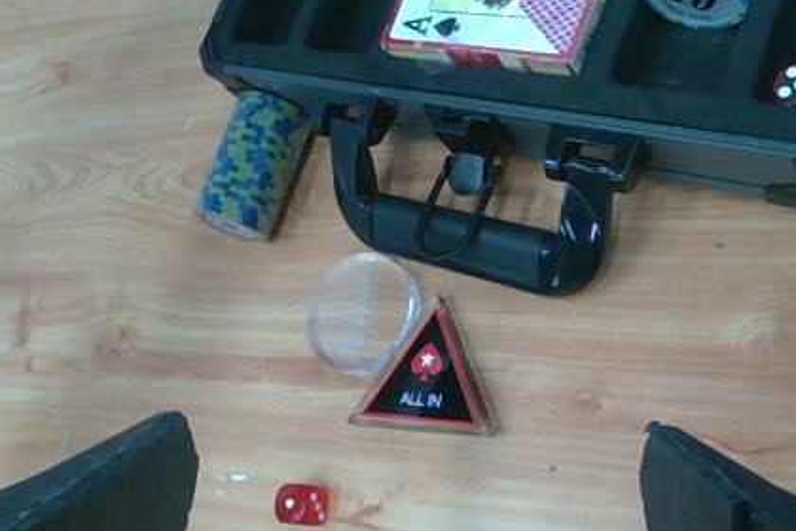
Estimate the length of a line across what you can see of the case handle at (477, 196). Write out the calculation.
True size ≈ 6.5 cm
Opposite edges: (467, 274), (489, 118)
Size in the image = √((489 − 467)² + (274 − 118)²) = 158 px
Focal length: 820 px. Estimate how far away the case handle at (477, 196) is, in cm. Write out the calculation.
Depth = focal length × true size ÷ size in the image = 820 × 6.5 ÷ 158 = 33.7 cm
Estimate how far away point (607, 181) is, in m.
0.298
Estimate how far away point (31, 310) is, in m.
0.501
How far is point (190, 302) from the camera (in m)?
0.440
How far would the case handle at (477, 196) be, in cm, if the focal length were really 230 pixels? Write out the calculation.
Depth = focal length × true size ÷ size in the image = 230 × 6.5 ÷ 158 = 9.5 cm
